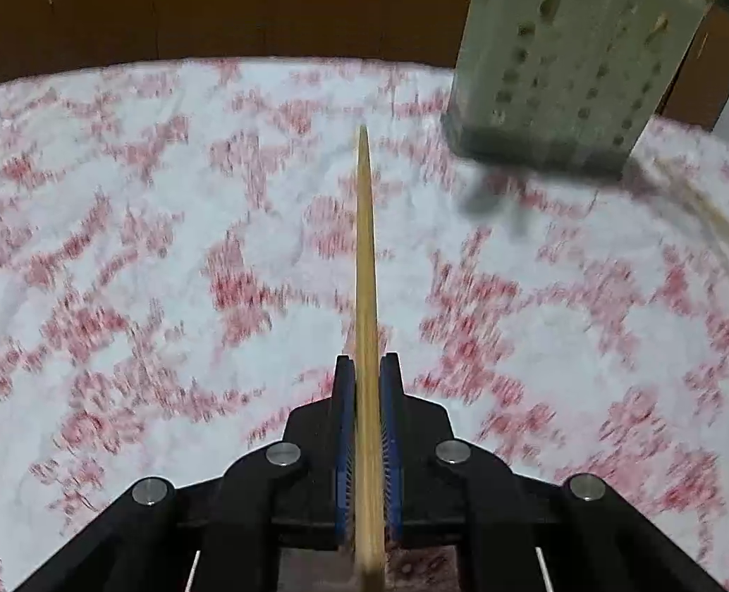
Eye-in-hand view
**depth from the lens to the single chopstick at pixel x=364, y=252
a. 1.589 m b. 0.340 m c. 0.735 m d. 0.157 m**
d. 0.157 m

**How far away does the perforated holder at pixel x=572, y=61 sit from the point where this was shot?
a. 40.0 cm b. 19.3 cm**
b. 19.3 cm

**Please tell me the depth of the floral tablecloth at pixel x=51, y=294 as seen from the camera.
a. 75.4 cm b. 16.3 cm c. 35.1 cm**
b. 16.3 cm

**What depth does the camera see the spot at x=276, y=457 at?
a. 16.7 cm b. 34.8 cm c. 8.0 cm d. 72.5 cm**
c. 8.0 cm

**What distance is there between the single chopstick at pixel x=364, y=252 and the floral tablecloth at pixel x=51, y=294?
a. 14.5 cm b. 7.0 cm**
a. 14.5 cm

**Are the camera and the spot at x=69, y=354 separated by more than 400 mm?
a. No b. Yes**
a. No

